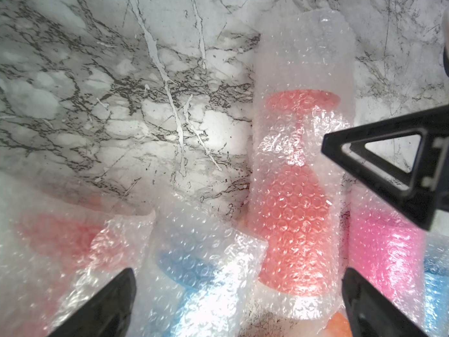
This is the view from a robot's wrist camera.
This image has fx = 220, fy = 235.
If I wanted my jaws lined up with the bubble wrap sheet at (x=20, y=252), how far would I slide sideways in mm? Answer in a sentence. Lining my fingers up with the bubble wrap sheet at (x=20, y=252) takes a sideways move of 110 millimetres left.
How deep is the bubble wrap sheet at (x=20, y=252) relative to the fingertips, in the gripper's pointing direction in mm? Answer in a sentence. The bubble wrap sheet at (x=20, y=252) lies ahead of the gripper tips, along the gripper axis, by 16 millimetres.
